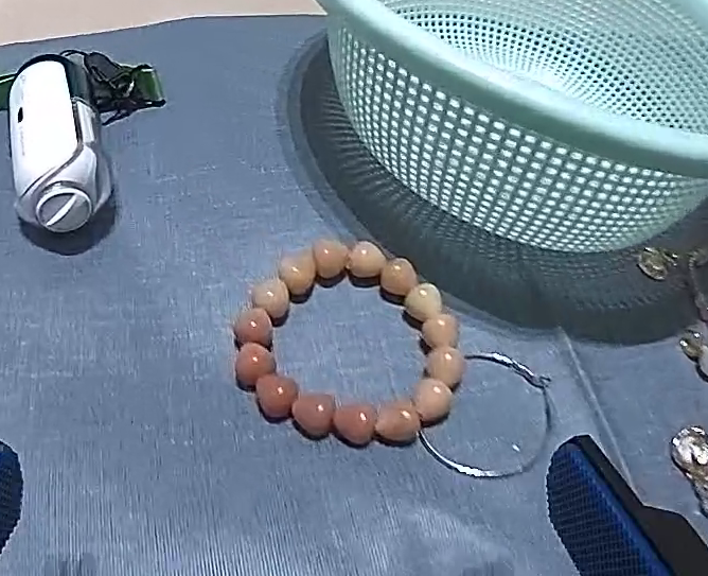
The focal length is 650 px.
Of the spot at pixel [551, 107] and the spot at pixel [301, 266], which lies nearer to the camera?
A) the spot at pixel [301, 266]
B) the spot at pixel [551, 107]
B
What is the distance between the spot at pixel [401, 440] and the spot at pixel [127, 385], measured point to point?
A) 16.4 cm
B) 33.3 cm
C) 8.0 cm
C
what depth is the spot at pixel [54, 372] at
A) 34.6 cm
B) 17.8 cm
B
